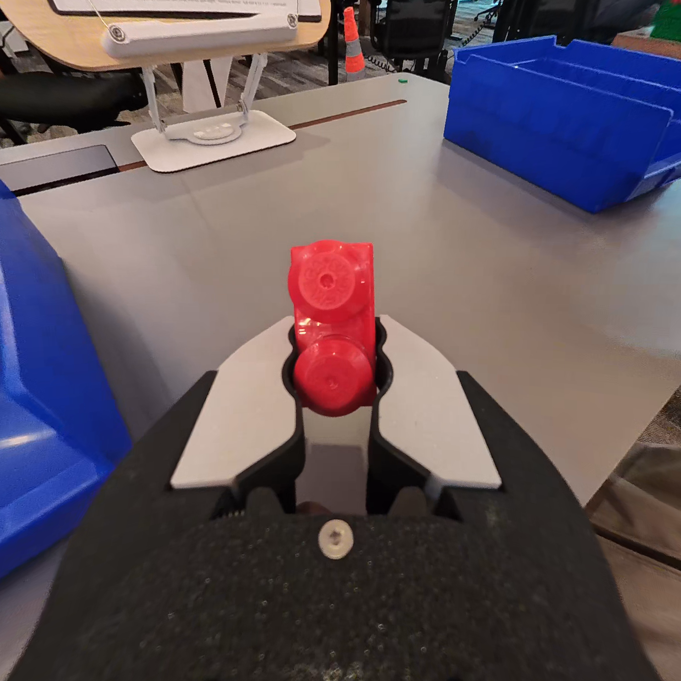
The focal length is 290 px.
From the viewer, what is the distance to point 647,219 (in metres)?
0.332

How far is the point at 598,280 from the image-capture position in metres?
0.271

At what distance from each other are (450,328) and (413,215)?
6.59 inches

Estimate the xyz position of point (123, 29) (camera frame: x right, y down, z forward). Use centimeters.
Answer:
(-20.5, -29.4, 27.1)

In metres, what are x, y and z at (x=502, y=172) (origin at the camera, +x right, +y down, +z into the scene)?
(0.227, -0.235, 0.400)

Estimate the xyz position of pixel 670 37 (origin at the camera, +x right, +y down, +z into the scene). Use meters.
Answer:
(1.192, -1.093, 1.032)

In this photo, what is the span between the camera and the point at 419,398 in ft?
0.271

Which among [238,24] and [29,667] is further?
[238,24]

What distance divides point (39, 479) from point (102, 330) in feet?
0.369

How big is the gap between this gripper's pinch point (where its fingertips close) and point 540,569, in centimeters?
11.2

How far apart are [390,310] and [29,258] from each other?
25.0 cm

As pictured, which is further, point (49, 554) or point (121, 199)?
point (121, 199)

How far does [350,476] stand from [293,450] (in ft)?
0.377

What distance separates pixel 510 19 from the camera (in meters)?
2.644

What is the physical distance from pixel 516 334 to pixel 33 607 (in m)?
0.333

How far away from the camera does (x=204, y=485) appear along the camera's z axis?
0.201ft

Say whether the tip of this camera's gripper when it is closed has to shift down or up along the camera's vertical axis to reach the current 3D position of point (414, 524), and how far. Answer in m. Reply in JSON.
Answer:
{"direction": "down", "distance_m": 0.042}

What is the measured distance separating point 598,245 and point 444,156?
246 millimetres

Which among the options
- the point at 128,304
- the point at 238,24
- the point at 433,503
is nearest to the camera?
the point at 433,503

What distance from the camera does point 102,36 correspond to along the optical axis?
273 millimetres

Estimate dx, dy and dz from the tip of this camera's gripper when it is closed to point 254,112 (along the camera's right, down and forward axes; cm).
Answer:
(-15.6, -40.7, 37.9)

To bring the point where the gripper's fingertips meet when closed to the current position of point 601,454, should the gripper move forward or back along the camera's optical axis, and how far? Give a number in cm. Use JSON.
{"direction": "forward", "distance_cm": 3.5}

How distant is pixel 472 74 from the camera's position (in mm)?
379

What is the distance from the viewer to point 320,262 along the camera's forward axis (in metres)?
0.088

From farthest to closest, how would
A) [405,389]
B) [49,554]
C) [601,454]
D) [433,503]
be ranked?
[601,454] → [49,554] → [405,389] → [433,503]

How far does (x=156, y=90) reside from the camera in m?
2.858

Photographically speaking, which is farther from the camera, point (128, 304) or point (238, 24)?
point (238, 24)
